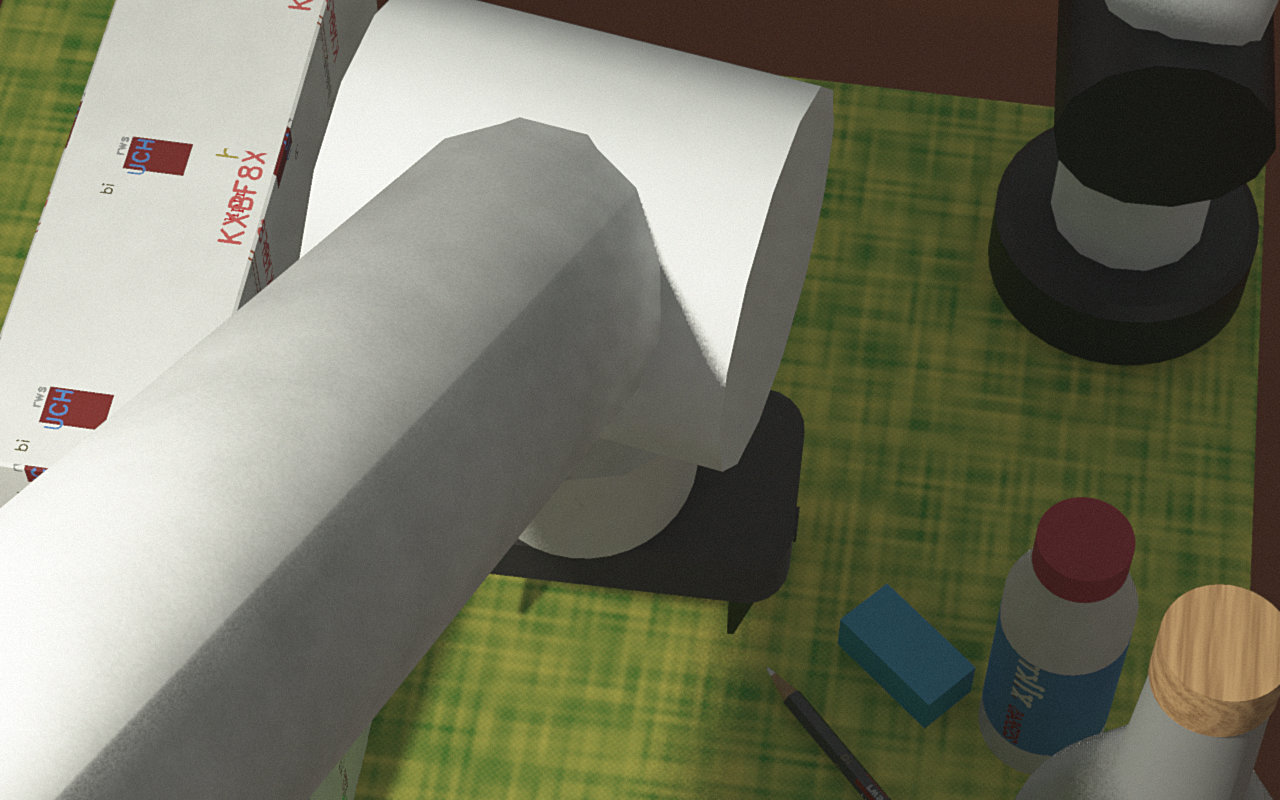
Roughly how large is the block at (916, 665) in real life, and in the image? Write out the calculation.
Physical span ≈ 4.6 cm
Edge pixels: (856, 607), (955, 703)
Span in the image = √((955 − 856)² + (703 − 607)²) = 138 px
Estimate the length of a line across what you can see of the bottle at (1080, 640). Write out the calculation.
Physical span ≈ 4.1 cm
Edge pixels: (997, 621), (1126, 651)
Span in the image = √((1126 − 997)² + (651 − 621)²) = 132 px
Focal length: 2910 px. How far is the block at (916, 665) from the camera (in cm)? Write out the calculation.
Distance = focal length × physical span ÷ span in the image = 2910 × 4.6 ÷ 138 = 97.0 cm
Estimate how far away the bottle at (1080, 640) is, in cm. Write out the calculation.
Distance = focal length × physical span ÷ span in the image = 2910 × 4.1 ÷ 132 = 90.4 cm
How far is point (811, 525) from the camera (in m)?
1.02
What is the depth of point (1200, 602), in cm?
65.7
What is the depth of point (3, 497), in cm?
68.6
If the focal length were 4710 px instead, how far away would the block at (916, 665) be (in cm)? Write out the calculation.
Distance = focal length × physical span ÷ span in the image = 4710 × 4.6 ÷ 138 = 157.0 cm
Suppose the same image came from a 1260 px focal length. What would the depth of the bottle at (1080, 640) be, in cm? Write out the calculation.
Distance = focal length × physical span ÷ span in the image = 1260 × 4.1 ÷ 132 = 39.1 cm
